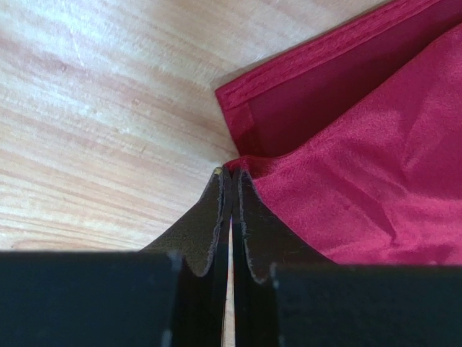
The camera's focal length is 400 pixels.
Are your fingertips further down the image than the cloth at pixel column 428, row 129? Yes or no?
yes
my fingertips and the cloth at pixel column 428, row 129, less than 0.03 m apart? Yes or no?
no
